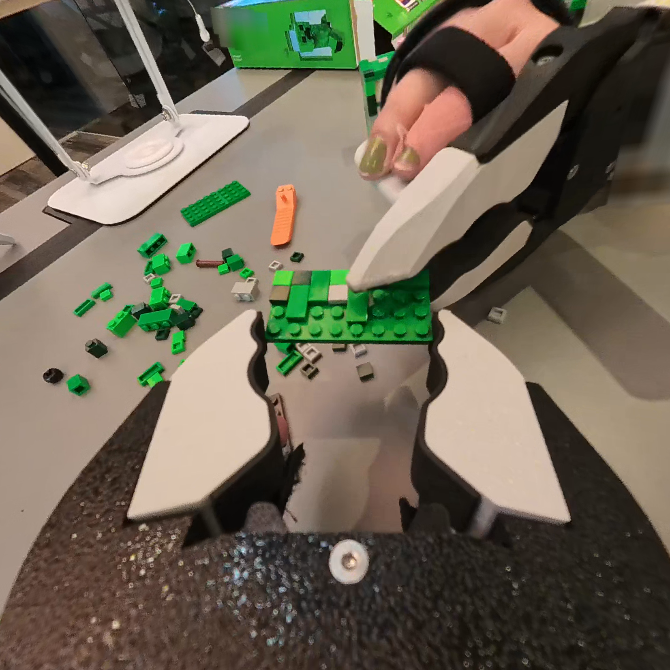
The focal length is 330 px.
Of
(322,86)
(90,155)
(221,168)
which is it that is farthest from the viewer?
(90,155)

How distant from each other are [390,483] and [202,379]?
100mm

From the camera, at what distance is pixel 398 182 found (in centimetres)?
12.1

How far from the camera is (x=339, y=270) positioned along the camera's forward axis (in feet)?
0.446

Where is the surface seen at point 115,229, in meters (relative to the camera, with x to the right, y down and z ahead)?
(-0.220, -0.106, 0.335)

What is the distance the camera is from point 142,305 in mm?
244

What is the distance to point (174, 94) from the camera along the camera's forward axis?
264.9 centimetres

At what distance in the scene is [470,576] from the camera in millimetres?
47

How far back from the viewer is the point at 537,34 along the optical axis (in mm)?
118

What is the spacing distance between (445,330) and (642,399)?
0.111 metres

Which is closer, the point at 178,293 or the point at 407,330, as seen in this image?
the point at 407,330

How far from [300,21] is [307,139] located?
23.0cm

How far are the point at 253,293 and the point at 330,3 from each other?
1.407 ft

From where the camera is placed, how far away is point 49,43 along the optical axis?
2701 millimetres

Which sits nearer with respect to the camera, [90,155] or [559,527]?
[559,527]

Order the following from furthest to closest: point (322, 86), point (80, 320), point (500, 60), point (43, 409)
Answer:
point (322, 86) > point (80, 320) > point (43, 409) > point (500, 60)

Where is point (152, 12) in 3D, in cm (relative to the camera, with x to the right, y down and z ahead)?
(-140.0, -248.5, 256.3)

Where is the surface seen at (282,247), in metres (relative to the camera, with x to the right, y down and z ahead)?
(-0.042, -0.070, 0.262)

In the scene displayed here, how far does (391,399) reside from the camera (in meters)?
0.170

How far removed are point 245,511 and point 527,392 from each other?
0.075 meters

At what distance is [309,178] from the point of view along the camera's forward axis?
31.5 cm

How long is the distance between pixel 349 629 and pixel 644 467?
0.499ft

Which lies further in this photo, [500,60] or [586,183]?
[586,183]
